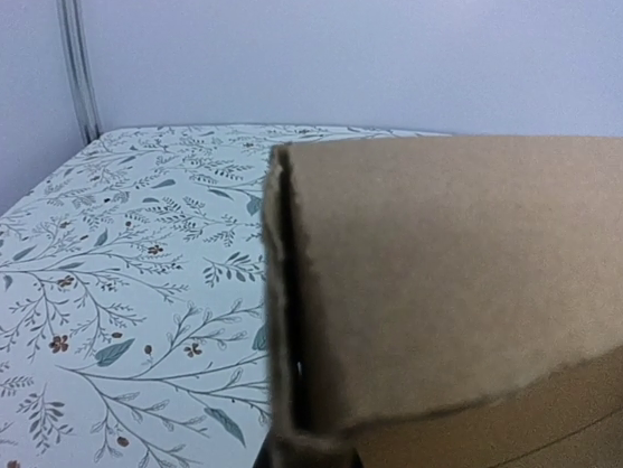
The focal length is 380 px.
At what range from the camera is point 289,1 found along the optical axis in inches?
19.26

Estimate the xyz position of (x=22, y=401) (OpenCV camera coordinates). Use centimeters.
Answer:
(-19.7, 11.7, 19.3)

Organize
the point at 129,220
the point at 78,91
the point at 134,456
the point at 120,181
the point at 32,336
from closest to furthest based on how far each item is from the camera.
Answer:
1. the point at 134,456
2. the point at 32,336
3. the point at 129,220
4. the point at 120,181
5. the point at 78,91

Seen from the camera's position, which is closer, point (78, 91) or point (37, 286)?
point (37, 286)

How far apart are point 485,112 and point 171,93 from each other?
1.714 feet

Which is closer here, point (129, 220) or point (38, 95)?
point (129, 220)

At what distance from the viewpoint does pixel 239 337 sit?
10.06 inches

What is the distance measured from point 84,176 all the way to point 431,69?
0.532 meters

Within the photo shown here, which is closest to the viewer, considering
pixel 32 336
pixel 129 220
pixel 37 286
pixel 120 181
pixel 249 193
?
pixel 32 336

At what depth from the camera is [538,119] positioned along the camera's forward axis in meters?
0.540

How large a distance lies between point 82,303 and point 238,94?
424 mm

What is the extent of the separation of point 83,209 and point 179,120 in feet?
0.920

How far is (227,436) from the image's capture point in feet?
0.637

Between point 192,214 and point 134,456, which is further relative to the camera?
point 192,214

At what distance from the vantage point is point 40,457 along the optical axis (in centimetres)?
16.4

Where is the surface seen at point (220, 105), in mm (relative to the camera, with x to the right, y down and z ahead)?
(-150, -211, 594)

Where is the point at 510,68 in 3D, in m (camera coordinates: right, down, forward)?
(0.312, -0.255, 0.503)

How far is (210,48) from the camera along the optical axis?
0.539 metres

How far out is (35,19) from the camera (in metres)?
0.433

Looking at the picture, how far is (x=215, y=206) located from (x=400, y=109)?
34.0 centimetres

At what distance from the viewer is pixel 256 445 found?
190mm

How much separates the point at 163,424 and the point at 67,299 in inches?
6.12

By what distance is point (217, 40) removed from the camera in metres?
0.532
